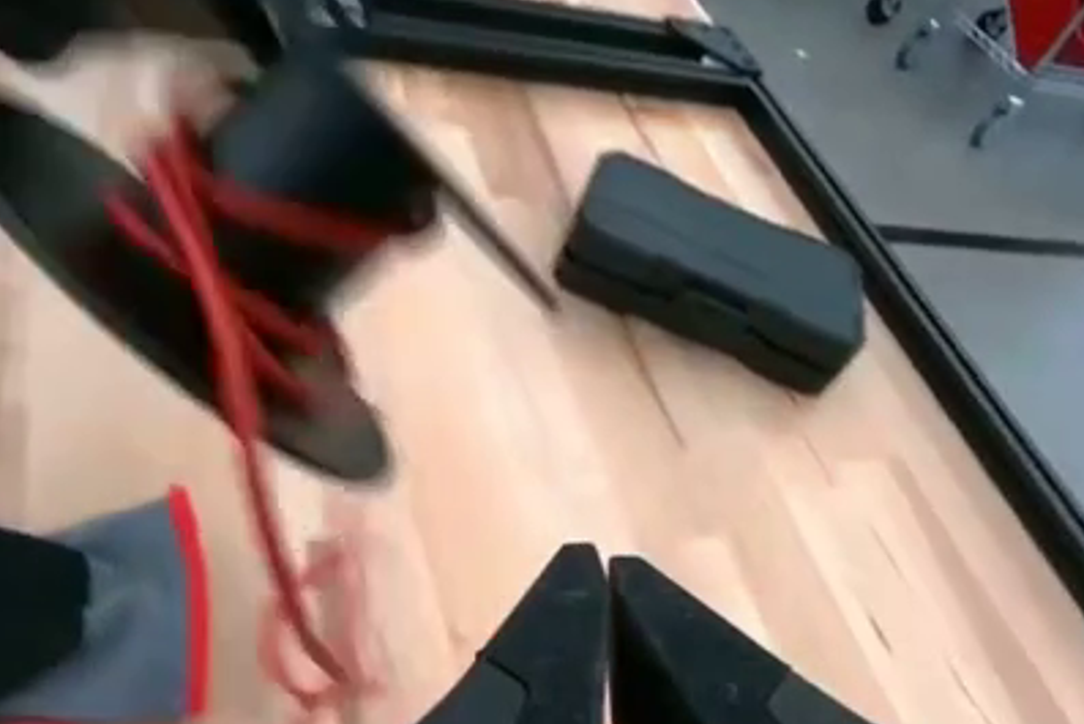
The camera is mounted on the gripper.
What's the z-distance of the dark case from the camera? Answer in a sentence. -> The estimated depth of the dark case from the camera is 17.2 inches.
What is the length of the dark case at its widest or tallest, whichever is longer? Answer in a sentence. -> Measured end to end, the dark case is approximately 6.1 inches.
